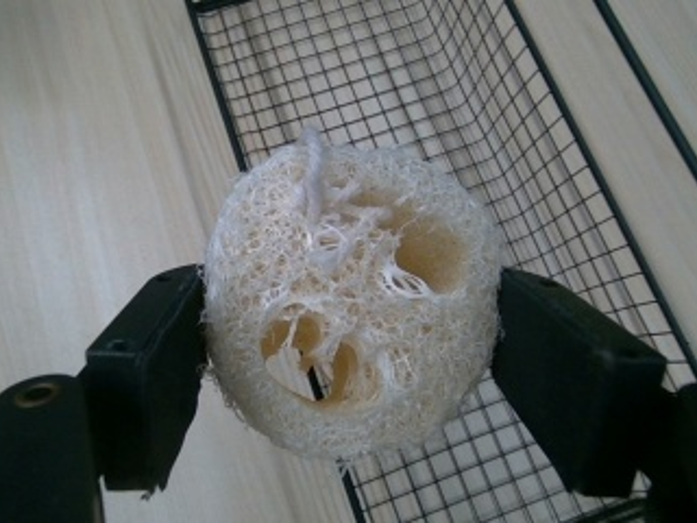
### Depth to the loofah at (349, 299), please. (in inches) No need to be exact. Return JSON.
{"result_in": 3}

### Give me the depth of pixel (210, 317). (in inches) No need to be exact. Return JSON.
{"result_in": 3}

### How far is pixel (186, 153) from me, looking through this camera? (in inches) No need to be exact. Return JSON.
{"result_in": 11}

